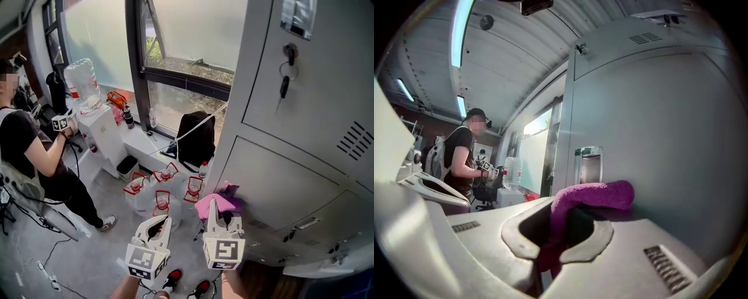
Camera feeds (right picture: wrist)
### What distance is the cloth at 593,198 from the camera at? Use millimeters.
approximately 72 millimeters

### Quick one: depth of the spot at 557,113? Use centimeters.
approximately 153.1 centimeters

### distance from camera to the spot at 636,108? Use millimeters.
approximately 82 millimeters

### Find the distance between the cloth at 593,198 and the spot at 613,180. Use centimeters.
approximately 3.3 centimeters

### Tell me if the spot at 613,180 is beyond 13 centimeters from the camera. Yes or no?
no

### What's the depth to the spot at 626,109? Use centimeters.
approximately 9.0 centimeters

